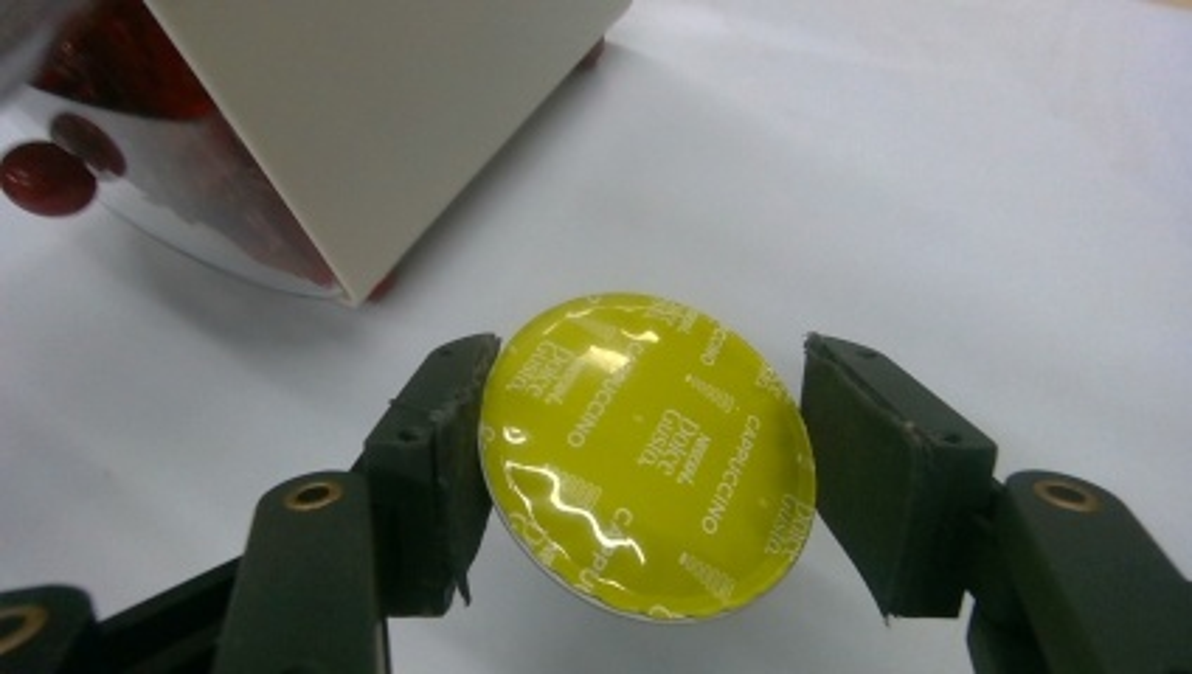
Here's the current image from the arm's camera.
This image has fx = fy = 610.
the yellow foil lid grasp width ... 4.9cm.
